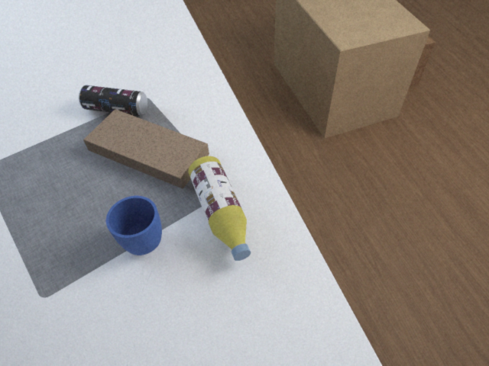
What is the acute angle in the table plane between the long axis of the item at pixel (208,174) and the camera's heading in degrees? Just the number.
19
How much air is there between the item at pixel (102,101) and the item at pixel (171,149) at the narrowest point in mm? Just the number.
5
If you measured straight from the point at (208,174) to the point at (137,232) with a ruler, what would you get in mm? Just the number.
160
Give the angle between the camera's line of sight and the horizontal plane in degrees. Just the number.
53
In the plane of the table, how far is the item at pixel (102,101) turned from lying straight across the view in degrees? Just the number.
10
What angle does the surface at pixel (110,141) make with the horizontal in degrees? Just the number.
0
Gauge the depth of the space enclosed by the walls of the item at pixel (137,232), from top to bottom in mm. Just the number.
68
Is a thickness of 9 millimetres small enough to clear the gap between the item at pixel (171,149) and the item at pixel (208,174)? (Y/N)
N.
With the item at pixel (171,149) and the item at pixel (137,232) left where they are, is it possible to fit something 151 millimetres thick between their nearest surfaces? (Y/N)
N.
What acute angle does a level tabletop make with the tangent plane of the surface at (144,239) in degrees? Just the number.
88
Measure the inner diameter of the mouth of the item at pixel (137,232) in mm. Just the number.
71
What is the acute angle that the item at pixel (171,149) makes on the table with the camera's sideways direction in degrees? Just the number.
27
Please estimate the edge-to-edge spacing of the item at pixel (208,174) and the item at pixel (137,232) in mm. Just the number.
74
